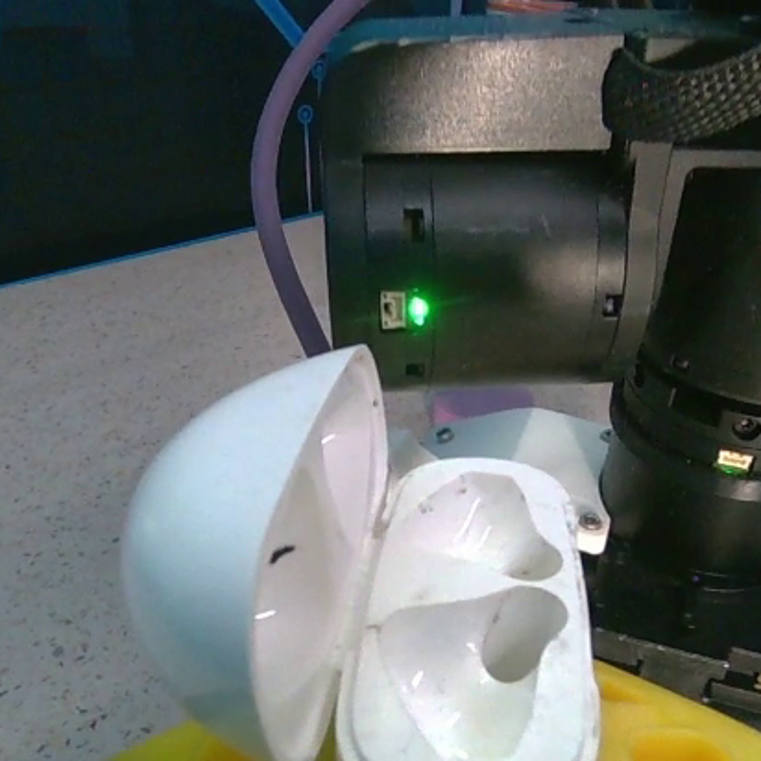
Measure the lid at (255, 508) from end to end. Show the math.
Physical size ≈ 3.1 cm
Endpoints: (216, 733), (280, 371)
Size in pixels = √((280 − 216)² + (733 − 371)²) = 368 px
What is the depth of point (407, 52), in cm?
11.1
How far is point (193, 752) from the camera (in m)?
0.066
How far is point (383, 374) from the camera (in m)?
0.132
